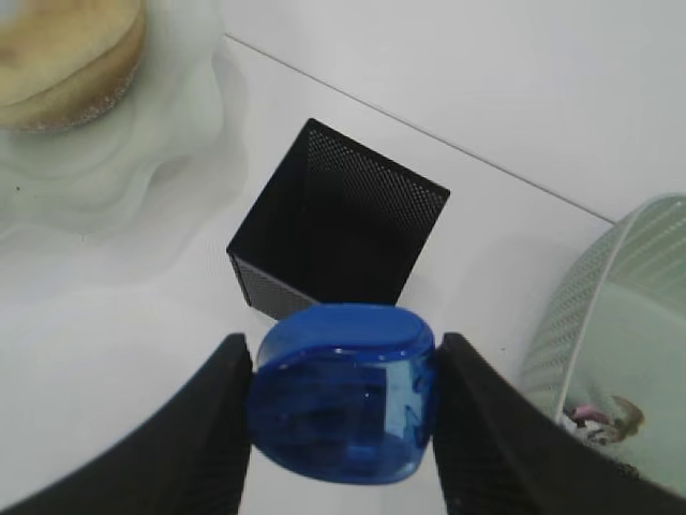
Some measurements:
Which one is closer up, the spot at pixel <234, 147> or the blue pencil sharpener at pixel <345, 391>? blue pencil sharpener at pixel <345, 391>
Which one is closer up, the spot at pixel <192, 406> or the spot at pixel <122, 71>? spot at pixel <192, 406>
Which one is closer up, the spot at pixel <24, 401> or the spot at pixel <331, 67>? spot at pixel <24, 401>
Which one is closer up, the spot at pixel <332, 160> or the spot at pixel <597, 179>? spot at pixel <332, 160>
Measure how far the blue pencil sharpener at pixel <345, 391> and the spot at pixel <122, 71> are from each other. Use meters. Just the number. 0.290
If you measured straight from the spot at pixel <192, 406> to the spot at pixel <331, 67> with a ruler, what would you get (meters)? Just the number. 0.328
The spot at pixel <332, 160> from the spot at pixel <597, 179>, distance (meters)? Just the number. 0.212
